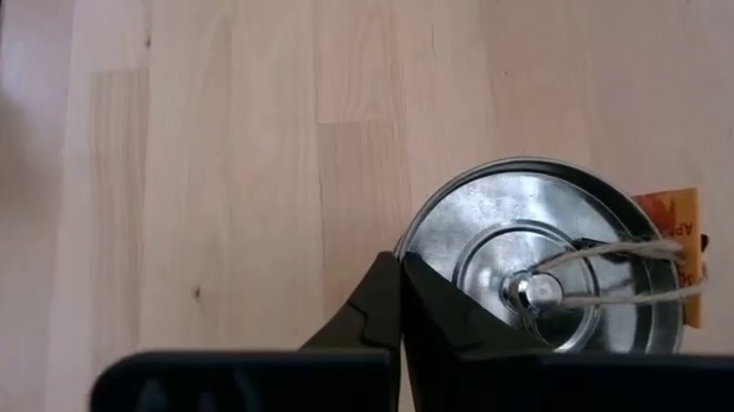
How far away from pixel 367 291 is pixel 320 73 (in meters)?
0.163

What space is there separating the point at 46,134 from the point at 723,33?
0.376 meters

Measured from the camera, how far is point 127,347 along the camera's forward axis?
193 millimetres

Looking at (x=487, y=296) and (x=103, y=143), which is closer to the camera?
(x=487, y=296)

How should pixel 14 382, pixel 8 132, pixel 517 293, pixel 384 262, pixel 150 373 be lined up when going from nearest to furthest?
pixel 150 373 < pixel 384 262 < pixel 517 293 < pixel 14 382 < pixel 8 132

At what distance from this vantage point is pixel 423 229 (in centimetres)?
12.4

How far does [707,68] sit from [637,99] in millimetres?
42

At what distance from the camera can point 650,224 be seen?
127 millimetres

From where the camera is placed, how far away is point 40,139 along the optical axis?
214 mm

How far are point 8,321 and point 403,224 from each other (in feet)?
0.689

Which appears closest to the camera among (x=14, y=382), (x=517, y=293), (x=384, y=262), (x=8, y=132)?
(x=384, y=262)

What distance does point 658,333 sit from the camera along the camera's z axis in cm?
12.4

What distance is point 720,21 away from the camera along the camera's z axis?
209mm

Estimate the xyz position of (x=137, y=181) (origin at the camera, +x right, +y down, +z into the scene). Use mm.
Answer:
(-124, -13, 207)

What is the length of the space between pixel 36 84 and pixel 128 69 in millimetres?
55

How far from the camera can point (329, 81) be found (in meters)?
0.212

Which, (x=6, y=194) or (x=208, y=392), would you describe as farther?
(x=6, y=194)

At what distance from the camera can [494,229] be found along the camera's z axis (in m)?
0.126

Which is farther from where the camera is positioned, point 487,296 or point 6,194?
point 6,194

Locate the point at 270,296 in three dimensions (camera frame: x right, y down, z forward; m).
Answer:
(-0.049, 0.046, 0.195)

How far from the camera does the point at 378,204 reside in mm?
200

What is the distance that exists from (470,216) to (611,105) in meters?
0.136

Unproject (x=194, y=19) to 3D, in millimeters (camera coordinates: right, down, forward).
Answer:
(-101, -108, 222)
